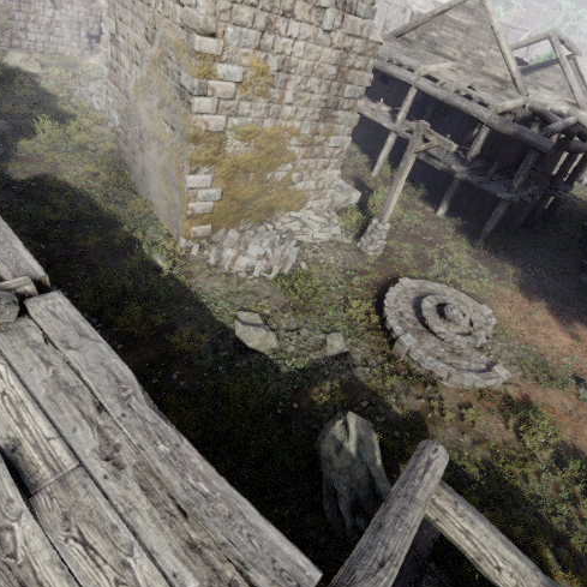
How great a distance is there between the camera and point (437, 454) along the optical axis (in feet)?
15.4

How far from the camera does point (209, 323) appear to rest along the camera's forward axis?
10043 mm

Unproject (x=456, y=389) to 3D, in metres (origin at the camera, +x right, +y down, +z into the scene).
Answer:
(4.32, 2.52, 9.80)

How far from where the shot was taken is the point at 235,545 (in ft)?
10.7

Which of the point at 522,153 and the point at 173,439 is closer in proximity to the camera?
the point at 173,439

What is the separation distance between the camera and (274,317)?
10.6 m

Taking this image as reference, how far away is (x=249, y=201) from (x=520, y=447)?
33.9 feet

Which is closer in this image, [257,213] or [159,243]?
[159,243]

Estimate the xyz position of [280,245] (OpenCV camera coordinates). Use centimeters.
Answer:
(-39, -163, 1298)

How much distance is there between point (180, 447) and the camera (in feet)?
12.6

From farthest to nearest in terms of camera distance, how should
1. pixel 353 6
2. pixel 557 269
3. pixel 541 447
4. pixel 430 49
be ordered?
1. pixel 430 49
2. pixel 557 269
3. pixel 353 6
4. pixel 541 447

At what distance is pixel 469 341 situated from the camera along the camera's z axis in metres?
10.3

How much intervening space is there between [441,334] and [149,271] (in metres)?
8.15

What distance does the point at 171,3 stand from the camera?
9270 millimetres

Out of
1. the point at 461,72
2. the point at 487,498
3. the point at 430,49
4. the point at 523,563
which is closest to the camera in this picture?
the point at 523,563

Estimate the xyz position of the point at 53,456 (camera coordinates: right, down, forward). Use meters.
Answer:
(-2.12, 1.45, 3.68)

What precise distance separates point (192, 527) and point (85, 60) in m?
29.7

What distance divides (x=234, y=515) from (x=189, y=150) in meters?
9.31

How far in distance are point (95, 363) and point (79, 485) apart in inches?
50.9

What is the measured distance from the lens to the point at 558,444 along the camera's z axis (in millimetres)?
8974

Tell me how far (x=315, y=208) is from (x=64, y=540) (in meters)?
13.1

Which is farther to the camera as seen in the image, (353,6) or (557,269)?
(557,269)

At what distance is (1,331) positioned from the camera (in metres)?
4.55
